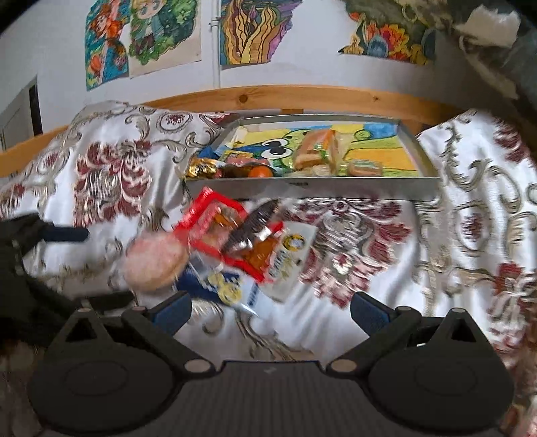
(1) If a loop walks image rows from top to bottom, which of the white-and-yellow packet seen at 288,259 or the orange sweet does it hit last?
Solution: the white-and-yellow packet
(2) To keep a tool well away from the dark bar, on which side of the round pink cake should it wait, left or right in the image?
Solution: left
